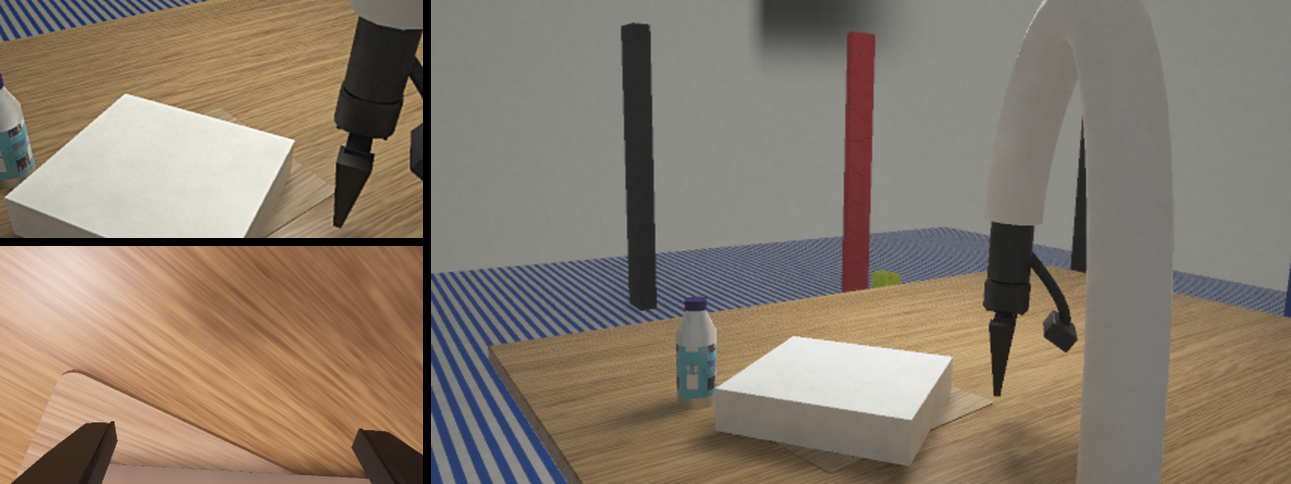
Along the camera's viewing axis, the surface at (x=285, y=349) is 13.5cm out.
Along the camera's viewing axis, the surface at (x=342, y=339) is 13.4cm out.
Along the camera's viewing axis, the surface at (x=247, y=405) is 15.1cm out.
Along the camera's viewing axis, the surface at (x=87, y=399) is 14.4cm out.
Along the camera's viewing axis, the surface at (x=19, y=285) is 11.8cm out.
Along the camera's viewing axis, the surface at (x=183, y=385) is 14.4cm out.
